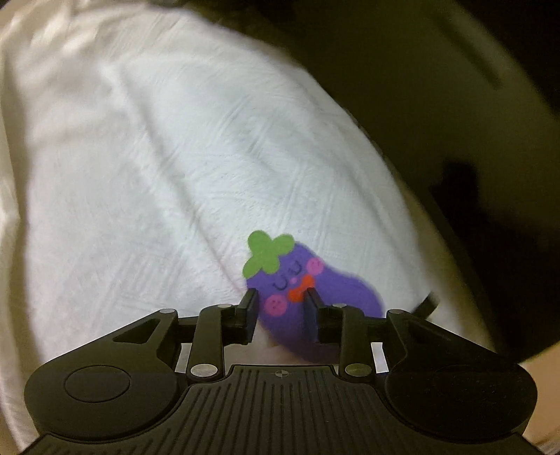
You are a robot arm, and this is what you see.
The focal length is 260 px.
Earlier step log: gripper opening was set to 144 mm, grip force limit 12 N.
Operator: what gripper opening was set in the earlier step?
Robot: The gripper opening was set to 144 mm.
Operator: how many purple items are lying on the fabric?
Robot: Just one
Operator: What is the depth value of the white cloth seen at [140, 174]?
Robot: 0.181 m.
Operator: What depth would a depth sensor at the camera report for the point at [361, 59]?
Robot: 0.260 m.
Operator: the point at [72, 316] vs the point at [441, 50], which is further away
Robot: The point at [441, 50].
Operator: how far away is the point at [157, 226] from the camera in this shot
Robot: 0.176 m.
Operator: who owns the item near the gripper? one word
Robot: Unknown
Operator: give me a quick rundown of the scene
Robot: A purple object with a green top and a few pink and red spots sits on a wrinkled white cloth. The black gripper is at the bottom of the view, close to the object. The area at the upper right is dark and blurry.
